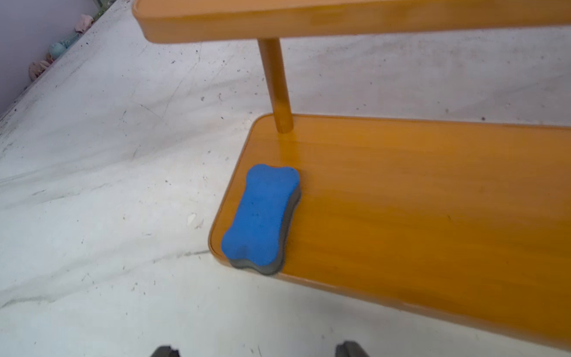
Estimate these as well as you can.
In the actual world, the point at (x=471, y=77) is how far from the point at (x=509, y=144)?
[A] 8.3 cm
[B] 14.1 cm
A
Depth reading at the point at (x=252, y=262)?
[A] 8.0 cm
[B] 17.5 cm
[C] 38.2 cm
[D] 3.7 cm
B
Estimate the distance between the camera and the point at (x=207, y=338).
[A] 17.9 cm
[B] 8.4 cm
A
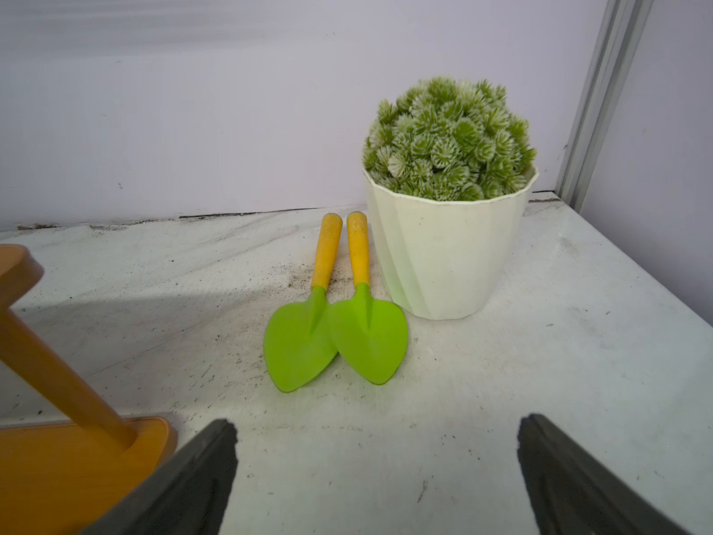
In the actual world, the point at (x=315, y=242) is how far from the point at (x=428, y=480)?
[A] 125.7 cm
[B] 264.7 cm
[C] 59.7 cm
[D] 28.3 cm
D
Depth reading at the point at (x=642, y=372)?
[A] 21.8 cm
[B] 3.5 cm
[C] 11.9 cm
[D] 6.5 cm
A
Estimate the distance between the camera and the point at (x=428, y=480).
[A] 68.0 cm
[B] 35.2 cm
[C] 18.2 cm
C
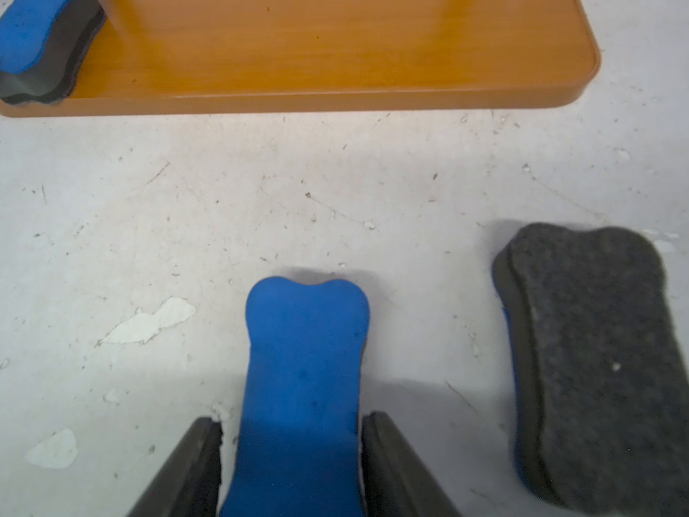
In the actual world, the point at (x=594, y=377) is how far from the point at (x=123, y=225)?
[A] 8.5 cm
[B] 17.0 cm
B
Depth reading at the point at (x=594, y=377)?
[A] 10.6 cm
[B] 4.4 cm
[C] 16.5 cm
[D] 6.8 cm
A
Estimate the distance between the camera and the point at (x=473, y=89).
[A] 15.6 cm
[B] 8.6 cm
A
